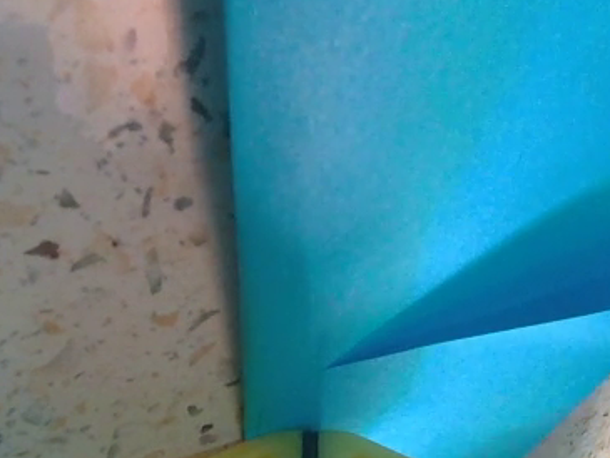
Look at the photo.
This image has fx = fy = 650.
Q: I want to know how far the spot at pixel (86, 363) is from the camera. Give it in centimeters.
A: 6.6 cm from the camera.
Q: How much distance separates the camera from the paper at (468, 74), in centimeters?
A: Around 8.0 cm.
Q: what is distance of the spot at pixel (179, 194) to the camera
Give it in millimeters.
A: About 64 mm.
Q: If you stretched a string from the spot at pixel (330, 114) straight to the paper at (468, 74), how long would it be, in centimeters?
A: I'd say 2.1 cm.
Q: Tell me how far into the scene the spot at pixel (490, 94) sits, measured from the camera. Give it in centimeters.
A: Close to 8.4 cm.
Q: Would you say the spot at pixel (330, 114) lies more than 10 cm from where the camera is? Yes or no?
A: no
